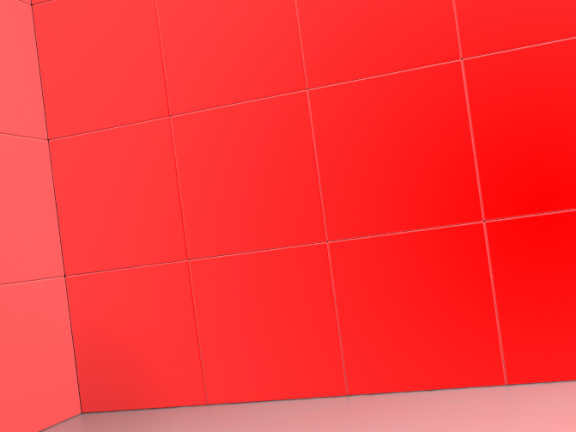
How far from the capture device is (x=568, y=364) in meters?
2.22

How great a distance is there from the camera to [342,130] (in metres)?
2.44

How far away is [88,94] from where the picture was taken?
108 inches

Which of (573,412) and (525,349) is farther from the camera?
(525,349)

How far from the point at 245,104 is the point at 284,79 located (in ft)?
0.51

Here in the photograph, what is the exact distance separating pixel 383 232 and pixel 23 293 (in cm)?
121

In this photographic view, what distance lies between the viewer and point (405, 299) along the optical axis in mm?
2377

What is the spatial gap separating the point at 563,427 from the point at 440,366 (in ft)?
2.00

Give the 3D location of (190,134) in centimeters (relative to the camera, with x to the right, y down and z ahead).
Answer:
(-33, -28, 261)

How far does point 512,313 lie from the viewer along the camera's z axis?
7.46 ft

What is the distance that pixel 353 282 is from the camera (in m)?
2.43

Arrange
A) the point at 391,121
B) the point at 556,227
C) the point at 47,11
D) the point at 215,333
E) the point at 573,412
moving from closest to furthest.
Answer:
1. the point at 573,412
2. the point at 556,227
3. the point at 391,121
4. the point at 215,333
5. the point at 47,11

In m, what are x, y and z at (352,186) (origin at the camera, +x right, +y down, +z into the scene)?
(0.21, -0.09, 2.43)

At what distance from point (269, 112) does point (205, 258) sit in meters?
0.54

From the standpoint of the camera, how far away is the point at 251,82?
2.54 m

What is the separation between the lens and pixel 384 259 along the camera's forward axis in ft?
7.87

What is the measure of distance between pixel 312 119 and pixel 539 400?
3.61 ft

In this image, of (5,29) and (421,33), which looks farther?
(5,29)

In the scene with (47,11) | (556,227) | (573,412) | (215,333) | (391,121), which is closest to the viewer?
(573,412)

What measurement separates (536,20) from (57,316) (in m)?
1.87

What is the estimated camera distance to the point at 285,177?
98.6 inches

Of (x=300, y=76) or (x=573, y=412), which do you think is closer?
(x=573, y=412)

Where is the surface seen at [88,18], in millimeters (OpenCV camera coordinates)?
(-710, -705, 2741)
